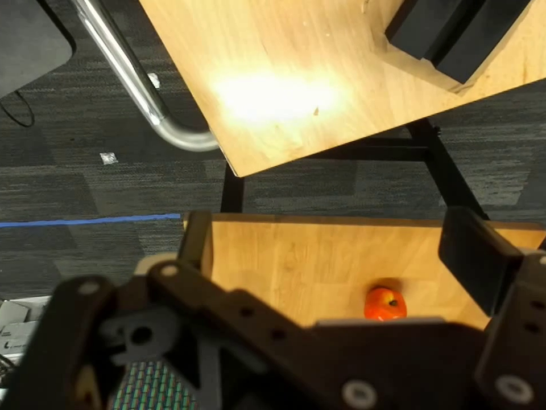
[request] how far apart the spot at pixel [48, 314] and the spot at pixel [114, 337]
Report lengths in centimeters.
[reply] Around 1.6 cm
[request] What's the camera's distance to the spot at pixel [114, 337]? Report lengths in centimeters.
[reply] Around 9.1 cm
[request] Could you estimate how far the spot at pixel [157, 70] is from the camera? Report lengths in centimeters.
[reply] Around 129.0 cm
